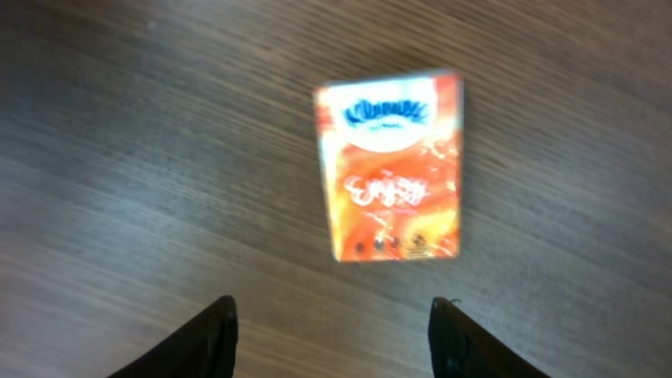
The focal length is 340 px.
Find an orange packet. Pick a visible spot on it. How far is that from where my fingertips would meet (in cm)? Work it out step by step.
Where the fingertips would meet: pixel (332, 313), depth ≈ 9.5 cm
Orange packet: pixel (389, 117), depth ≈ 12.4 cm
Ahead = object depth - fingertip depth = 12.4 - 9.5 = 2.9 cm
Right of the fingertips ≈ 2.1 cm
Down from the fingertips ≈ -6.1 cm
Straight-line distance = sqrt(ahead^2 + right^2 + down^2) = sqrt(2.9^2 + 2.1^2 + (-6.1)^2) = 7.1 cm
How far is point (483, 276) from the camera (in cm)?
17.5
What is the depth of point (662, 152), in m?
0.148
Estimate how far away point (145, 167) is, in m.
0.164
